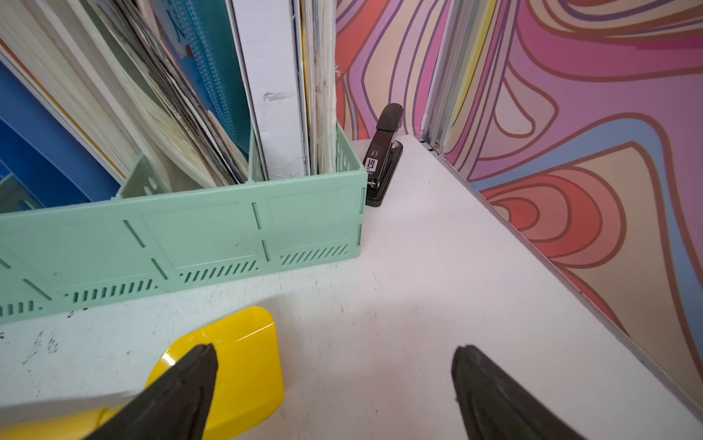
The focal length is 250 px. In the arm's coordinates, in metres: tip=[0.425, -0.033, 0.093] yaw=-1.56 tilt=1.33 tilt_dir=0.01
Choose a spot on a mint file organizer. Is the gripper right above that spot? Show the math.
Mint file organizer: at (145, 243)
Where the gripper would land: (338, 422)
Error right in the picture ≈ -0.146 m
Error up in the picture ≈ 0.089 m
Picture right, in the arm's axes = (cos(yaw), sin(yaw)) = (cos(-1.56), sin(-1.56)) = (0.011, -1.000)
Picture up, in the arm's axes = (-sin(yaw), cos(yaw)) = (1.000, 0.011)
Move = error right * picture right + error up * picture up = -0.146 * (0.011, -1.000) + 0.089 * (1.000, 0.011) = (0.087, 0.147) m
Goal = tip + move = (0.425, -0.033) + (0.087, 0.147) = (0.512, 0.114) m
Length of the move = sqrt(0.087^2 + 0.147^2) = 0.171 m
Lined up (within 0.02 m)? 0.171 >= 0.02, so no
